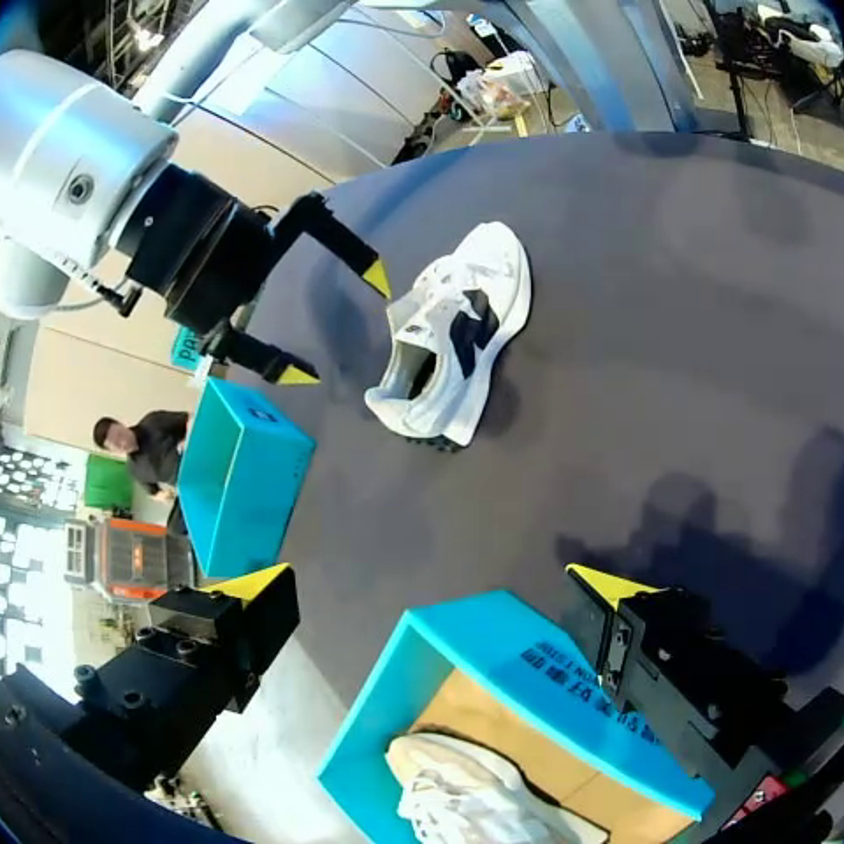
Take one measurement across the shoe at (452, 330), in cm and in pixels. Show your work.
Physical size ≈ 13.1 cm
Edges: (394, 303), (500, 352)
Apparent size = √((500 − 394)² + (352 − 303)²) = 117 px
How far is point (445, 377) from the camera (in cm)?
37.1
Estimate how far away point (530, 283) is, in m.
0.402
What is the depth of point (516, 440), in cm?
39.0
